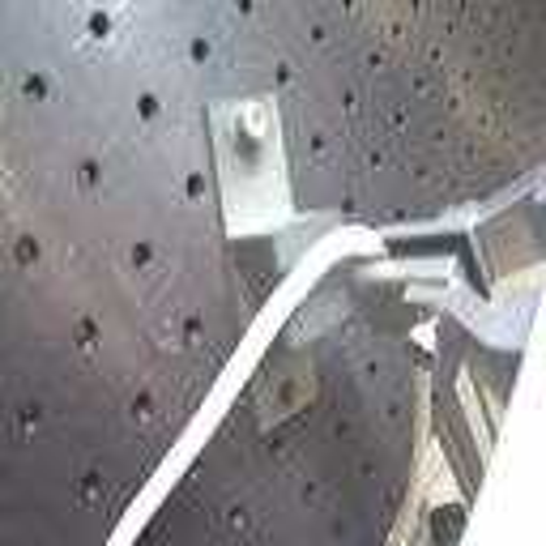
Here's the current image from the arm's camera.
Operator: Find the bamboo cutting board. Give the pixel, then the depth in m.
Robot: Not in view
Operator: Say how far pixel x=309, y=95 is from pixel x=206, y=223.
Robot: About 0.058 metres
